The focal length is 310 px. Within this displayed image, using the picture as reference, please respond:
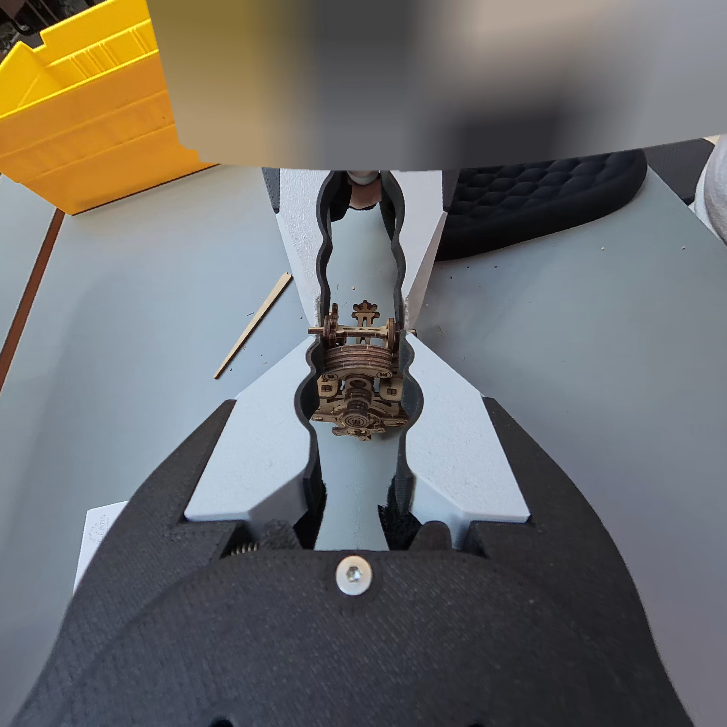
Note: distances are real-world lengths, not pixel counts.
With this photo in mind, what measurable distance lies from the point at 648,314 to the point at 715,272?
48 mm

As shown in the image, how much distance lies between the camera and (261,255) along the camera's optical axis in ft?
0.92

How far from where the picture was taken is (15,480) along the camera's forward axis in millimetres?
241

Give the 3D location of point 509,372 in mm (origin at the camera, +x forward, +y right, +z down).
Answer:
(188, 90, 5)

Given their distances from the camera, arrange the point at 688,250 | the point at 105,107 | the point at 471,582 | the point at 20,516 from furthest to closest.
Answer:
1. the point at 105,107
2. the point at 20,516
3. the point at 688,250
4. the point at 471,582

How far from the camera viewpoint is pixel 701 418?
6.15 inches

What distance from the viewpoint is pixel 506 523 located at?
0.06 metres

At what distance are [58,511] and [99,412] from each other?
0.07 m

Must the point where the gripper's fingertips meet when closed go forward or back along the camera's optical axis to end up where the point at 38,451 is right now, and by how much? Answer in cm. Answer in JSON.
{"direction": "forward", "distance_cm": 9.5}

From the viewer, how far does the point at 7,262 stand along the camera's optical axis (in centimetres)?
38.0

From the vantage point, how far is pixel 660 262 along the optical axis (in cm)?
19.3

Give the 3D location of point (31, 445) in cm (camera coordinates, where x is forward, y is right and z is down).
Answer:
(25.2, -27.4, 6.8)

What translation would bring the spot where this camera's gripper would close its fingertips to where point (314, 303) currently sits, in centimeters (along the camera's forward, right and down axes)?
(-0.3, -2.4, -1.5)

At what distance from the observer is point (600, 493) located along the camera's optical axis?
15.4 centimetres

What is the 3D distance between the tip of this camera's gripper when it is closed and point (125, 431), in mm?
212

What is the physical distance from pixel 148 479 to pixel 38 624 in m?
0.24

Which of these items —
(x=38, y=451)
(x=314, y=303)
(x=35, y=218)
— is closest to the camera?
(x=314, y=303)

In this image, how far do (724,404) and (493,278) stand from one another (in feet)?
0.45

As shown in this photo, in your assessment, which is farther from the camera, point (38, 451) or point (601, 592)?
point (38, 451)

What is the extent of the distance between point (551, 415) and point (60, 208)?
0.56m

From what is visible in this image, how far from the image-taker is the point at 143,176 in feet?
1.17

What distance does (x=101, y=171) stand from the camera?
1.125ft

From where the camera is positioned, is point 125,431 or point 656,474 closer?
point 656,474

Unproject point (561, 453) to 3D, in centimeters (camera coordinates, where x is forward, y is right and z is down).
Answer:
(16.5, 10.7, 4.8)

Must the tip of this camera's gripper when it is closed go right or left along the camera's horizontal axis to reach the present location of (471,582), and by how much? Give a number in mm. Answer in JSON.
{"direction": "right", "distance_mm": 18}

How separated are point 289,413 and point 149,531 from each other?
0.130 ft

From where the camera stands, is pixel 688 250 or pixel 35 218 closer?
pixel 688 250
